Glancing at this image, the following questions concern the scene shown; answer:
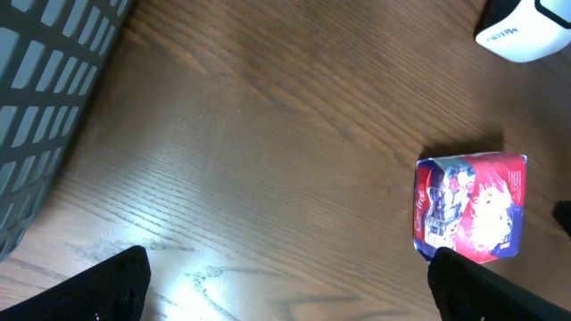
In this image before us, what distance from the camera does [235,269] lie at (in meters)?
0.336

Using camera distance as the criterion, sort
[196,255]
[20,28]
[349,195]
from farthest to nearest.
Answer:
[349,195], [196,255], [20,28]

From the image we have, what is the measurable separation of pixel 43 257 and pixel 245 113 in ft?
0.818

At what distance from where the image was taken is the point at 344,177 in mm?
352

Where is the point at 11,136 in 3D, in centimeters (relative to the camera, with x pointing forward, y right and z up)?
(15.9, -15.3, 1.4)

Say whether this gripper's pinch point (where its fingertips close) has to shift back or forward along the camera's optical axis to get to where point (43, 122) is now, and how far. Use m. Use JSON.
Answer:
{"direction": "forward", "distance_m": 0.093}

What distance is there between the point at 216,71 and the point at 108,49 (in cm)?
9.7

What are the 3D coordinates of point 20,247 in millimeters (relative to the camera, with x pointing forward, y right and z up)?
(280, -261, -84)

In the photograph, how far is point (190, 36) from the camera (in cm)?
29.1

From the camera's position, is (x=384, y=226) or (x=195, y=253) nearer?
(x=195, y=253)

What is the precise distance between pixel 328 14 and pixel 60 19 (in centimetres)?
25.2

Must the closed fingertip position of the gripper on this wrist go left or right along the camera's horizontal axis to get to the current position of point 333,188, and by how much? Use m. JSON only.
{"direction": "right", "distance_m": 0.056}

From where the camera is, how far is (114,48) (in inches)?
10.92

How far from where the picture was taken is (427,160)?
0.355 meters

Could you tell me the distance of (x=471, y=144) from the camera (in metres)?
0.390

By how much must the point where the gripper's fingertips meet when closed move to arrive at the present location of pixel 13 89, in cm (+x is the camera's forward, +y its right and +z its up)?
(4.9, -13.6, 7.0)

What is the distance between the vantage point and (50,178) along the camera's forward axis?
259 millimetres

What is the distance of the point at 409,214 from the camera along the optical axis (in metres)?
0.381

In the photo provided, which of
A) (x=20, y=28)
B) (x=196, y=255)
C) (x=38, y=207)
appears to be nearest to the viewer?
(x=20, y=28)

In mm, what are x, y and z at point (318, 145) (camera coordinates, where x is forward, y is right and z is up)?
(338, 36, 18)

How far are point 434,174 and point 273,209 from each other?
0.192 m

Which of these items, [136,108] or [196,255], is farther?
[196,255]

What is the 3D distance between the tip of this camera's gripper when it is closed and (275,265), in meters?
0.267

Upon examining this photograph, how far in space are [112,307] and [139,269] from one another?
0.012 m

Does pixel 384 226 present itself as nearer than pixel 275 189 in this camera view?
No

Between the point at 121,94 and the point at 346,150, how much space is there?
249mm

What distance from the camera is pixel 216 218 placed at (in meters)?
0.322
